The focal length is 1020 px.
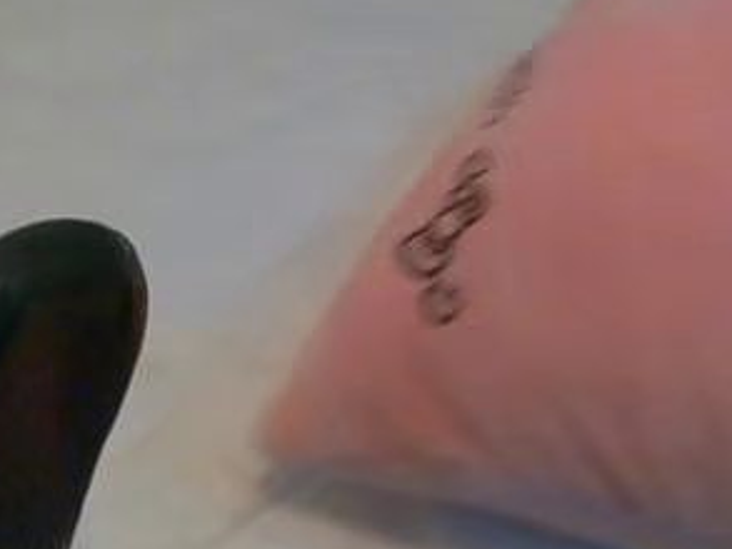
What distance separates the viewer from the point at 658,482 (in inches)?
10.47

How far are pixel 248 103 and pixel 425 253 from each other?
0.966ft

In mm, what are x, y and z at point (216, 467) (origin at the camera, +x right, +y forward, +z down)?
(-50, 350, 64)

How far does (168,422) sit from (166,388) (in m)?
0.02

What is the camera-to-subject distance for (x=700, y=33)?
0.33 m

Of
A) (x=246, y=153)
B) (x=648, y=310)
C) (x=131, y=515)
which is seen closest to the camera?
(x=648, y=310)

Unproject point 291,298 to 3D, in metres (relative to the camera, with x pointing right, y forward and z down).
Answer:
(-0.031, 0.426, 0.009)

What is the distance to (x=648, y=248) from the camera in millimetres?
274

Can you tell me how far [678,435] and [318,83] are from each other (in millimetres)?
386

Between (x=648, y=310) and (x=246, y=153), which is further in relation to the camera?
(x=246, y=153)

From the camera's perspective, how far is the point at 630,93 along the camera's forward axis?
309 millimetres

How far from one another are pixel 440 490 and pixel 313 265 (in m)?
0.17

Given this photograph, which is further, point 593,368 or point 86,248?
point 593,368

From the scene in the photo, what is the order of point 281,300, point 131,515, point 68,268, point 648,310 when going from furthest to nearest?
1. point 281,300
2. point 131,515
3. point 648,310
4. point 68,268

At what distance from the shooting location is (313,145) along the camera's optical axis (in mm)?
535

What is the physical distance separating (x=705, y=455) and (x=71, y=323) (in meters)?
0.21

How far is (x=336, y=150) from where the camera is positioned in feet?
1.75

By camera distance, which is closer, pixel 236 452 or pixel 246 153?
pixel 236 452

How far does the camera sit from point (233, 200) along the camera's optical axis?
1.609ft

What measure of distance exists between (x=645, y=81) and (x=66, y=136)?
0.33 m

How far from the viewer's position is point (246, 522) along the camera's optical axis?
33.3 centimetres

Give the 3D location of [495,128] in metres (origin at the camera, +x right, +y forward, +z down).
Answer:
(0.042, 0.332, -0.047)

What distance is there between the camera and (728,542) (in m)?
0.26
